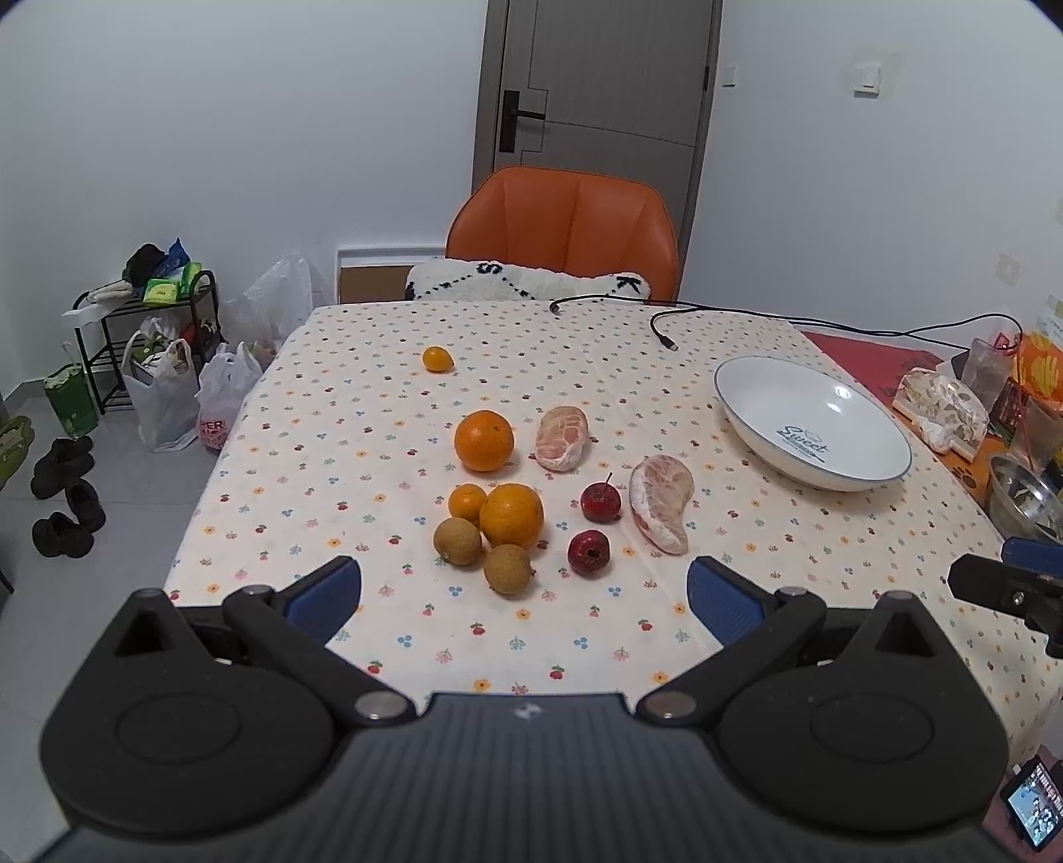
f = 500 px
The small brown round fruit near (456, 540) remains still. In the picture, must the rack near (108, 358) travel down or up to get to it? Format: JSON
Answer:
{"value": "down"}
If you use the rack near (108, 358) as a reference, is the small brown round fruit near (456, 540) on the left or the right in the photo? Format: JSON
Answer:
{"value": "right"}
left or right: which way does the rack near (108, 358) go to reach the white bowl near (821, 433)? Format: JSON
Answer:
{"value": "right"}
Depth relative to the camera, the rack near (108, 358) vs the small brown round fruit near (456, 540): closer or farther? Format: JSON
Answer:
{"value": "farther"}
Suppose the fingers open to 40 millimetres. Is the small brown round fruit near (456, 540) narrow enough to slip between them? Format: JSON
Answer:
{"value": true}
So to get the white bowl near (821, 433) to the rack near (108, 358), are we moving it closer to the camera or farther from the camera? Format: JSON
Answer:
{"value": "farther"}
